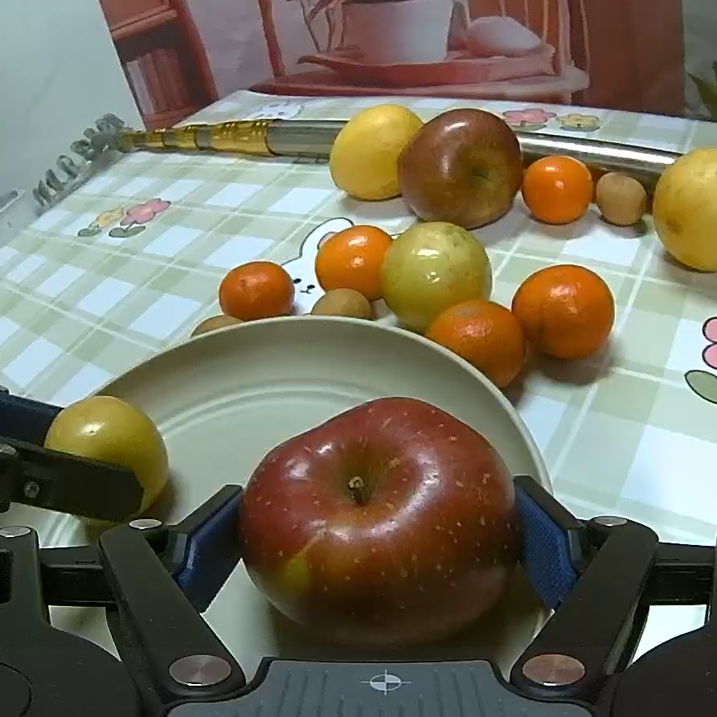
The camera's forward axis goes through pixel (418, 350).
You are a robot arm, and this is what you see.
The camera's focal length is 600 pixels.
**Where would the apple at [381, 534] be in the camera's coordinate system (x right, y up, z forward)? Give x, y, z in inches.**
0.0, -1.3, 4.3

